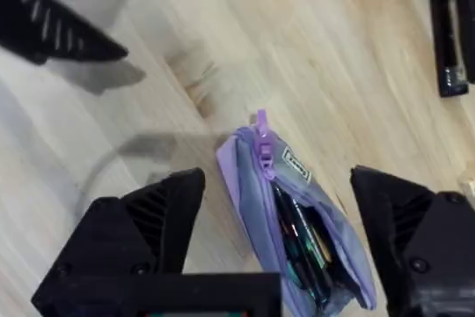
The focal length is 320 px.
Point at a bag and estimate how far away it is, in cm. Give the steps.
Position in the image: (263, 170)
Opposite edges: (254, 248), (330, 200)
Apparent size = √((330 - 254)² + (248 - 200)²) = 90 px
Real size ≈ 8.4 cm
Distance from the camera = focal length · real size / apparent size = 320 · 8.4 / 90 = 29.9 cm
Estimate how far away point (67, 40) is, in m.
0.200
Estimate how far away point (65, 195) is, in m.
0.312
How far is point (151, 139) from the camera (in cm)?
33.4
